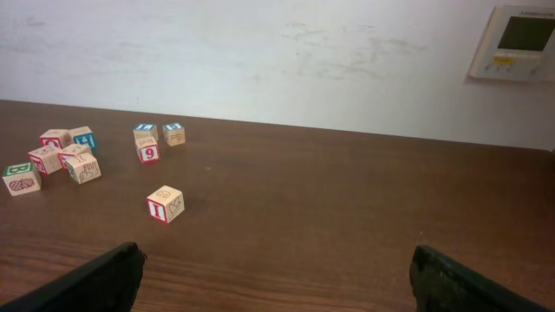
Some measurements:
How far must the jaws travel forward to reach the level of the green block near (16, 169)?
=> 0.252 m.
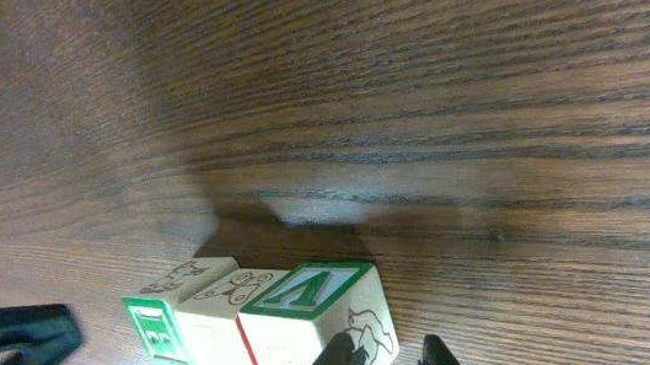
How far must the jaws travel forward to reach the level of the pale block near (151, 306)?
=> 0.033 m.
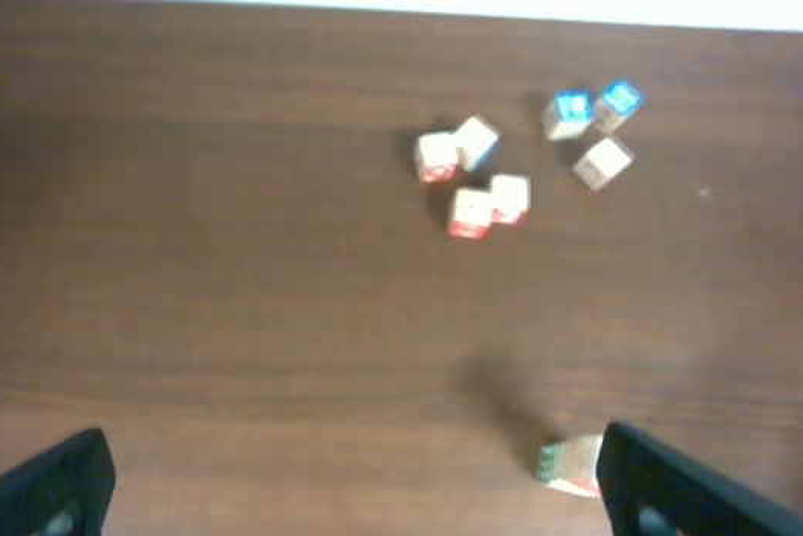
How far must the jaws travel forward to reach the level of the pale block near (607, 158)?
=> 0.379 m.
